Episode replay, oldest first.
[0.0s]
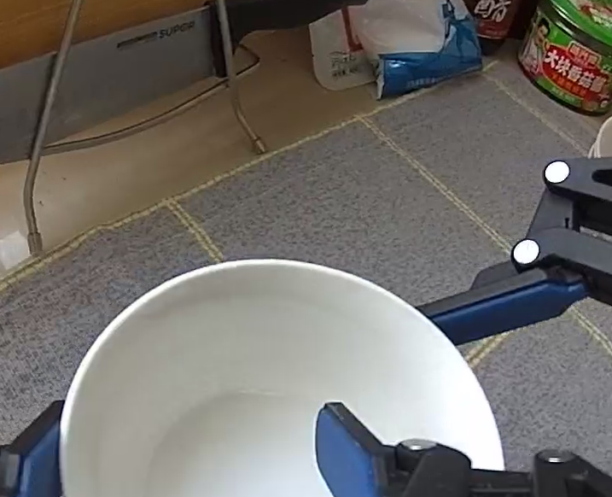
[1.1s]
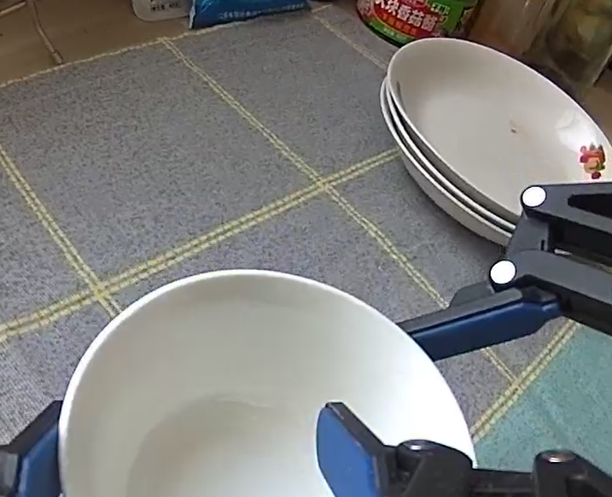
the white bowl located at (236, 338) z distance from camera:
6.6 in.
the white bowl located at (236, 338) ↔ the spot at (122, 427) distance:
1.6 in.
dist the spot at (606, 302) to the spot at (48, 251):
9.3 in.
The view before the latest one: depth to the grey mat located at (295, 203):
13.7 in.
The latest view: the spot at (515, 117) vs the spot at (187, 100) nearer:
The spot at (187, 100).
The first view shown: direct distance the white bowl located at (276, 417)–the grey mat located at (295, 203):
7.4 in.
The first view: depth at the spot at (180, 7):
11.8 in.
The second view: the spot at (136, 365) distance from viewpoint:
5.8 in.
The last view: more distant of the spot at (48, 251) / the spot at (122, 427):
The spot at (48, 251).
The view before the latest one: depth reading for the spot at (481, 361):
12.1 in.
